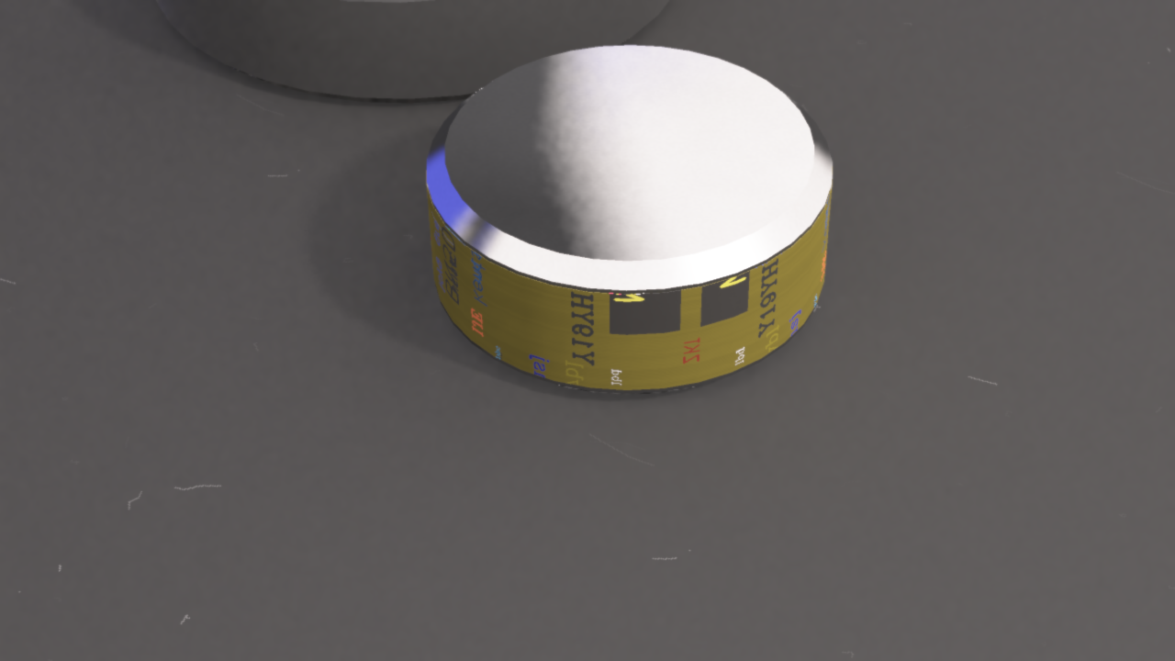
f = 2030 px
> What is the depth value of the spot at pixel (x=358, y=464) (mm)?
about 402 mm
> How far off is the can located at (x=629, y=218) from whoever took this picture (mm)?
about 405 mm
> Depth ordering question: the spot at pixel (x=346, y=72) in front of the spot at pixel (x=495, y=240) relative to the camera? Return a boolean.
false
> Judging from the image, how far is the spot at pixel (x=369, y=264) from the can located at (x=629, y=218) (mm)?
about 73 mm
